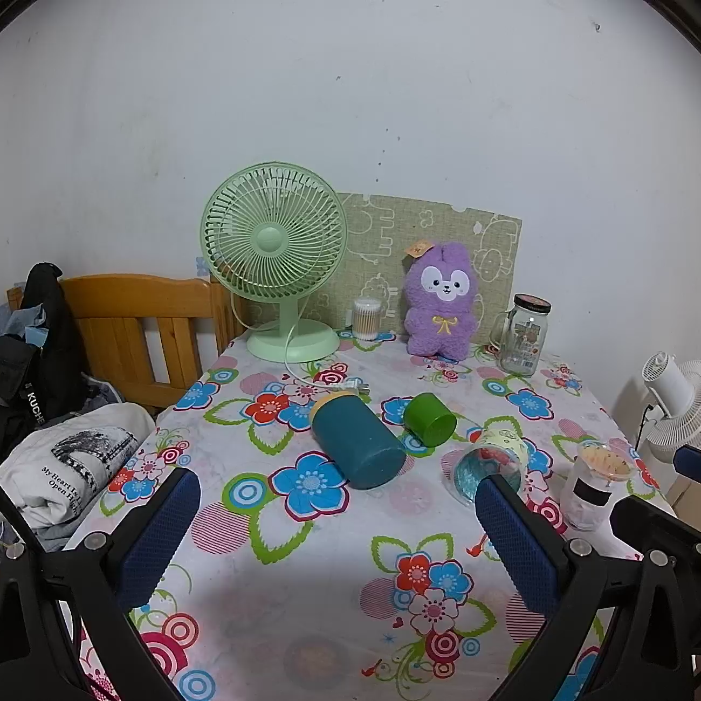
**Sweeping the dark teal cup near x=357, y=441 closer to the small covered cup near x=594, y=488: fingers go on which side of the dark teal cup near x=357, y=441, right or left, in the camera view?**
Left

**A person faces the camera. To push the small covered cup near x=594, y=488 toward the green desk fan near x=279, y=259, which way should they slide it, their left or right?**
Right

**Suppose the dark teal cup near x=357, y=441 and the pale yellow paper cup near x=489, y=464 swapped positions. From the camera's view, which side of the dark teal cup near x=357, y=441 would the pale yellow paper cup near x=489, y=464 sit on, right or left?**
Left

**Pulled directly away from the camera, would the pale yellow paper cup near x=489, y=464 lead the way ahead of the purple plush near x=443, y=302?**
No

**If x increases rightward in the image, is the image x of the cotton-swab jar near x=368, y=318 minus the image x of the pale yellow paper cup near x=489, y=464 negative or positive?**
Negative

